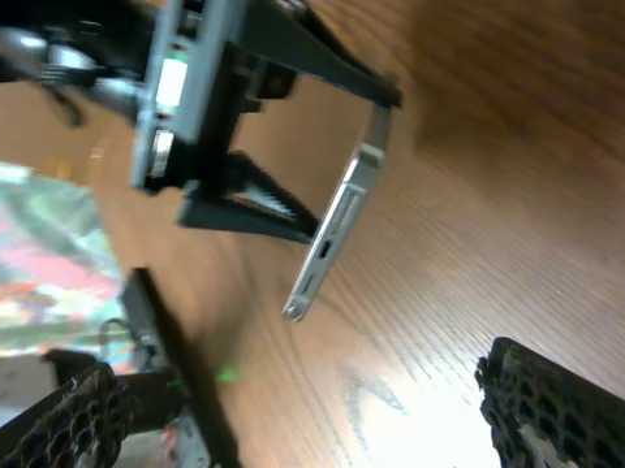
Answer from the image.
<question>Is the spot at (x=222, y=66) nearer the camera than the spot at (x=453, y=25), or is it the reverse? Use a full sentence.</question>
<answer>Weighing the spot at (x=222, y=66) against the spot at (x=453, y=25) for camera distance, the nearer is the spot at (x=222, y=66).</answer>
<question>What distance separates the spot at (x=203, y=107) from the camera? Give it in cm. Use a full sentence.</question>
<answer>The distance between the lens and the spot at (x=203, y=107) is 17.8 cm.</answer>
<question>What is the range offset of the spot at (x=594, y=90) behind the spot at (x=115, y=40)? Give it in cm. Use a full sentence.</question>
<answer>The front-to-back separation from the spot at (x=115, y=40) back to the spot at (x=594, y=90) is 7.9 cm.</answer>
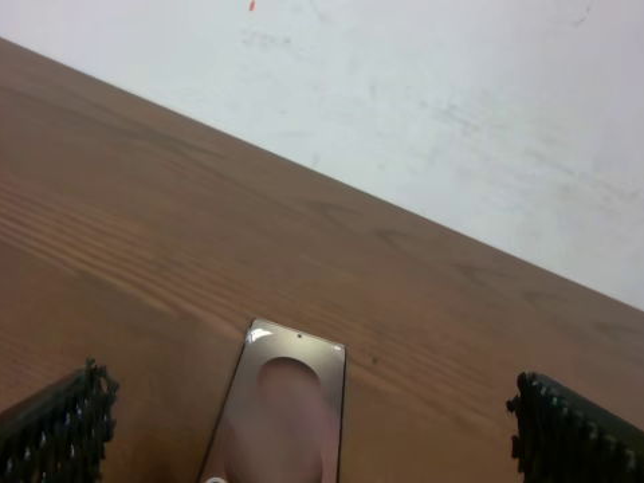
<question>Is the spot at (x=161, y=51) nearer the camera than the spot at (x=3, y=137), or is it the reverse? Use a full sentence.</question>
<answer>Weighing the spot at (x=161, y=51) against the spot at (x=3, y=137) for camera distance, the nearer is the spot at (x=3, y=137).</answer>
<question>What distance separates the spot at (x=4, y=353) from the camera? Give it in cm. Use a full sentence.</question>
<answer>The distance between the lens and the spot at (x=4, y=353) is 24.3 cm.</answer>
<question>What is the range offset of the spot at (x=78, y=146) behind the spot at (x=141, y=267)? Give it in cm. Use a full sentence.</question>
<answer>The front-to-back separation from the spot at (x=141, y=267) back to the spot at (x=78, y=146) is 10.2 cm.</answer>
